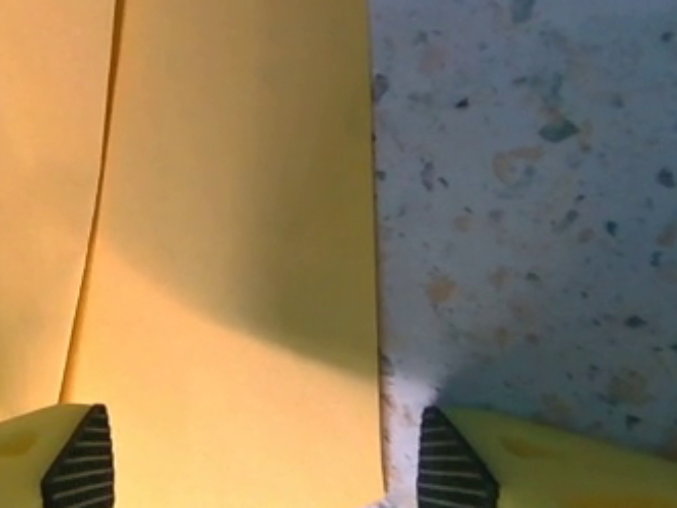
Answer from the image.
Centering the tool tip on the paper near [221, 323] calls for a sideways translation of 0.2 inches left.
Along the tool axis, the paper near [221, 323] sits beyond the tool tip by 0.7 inches.
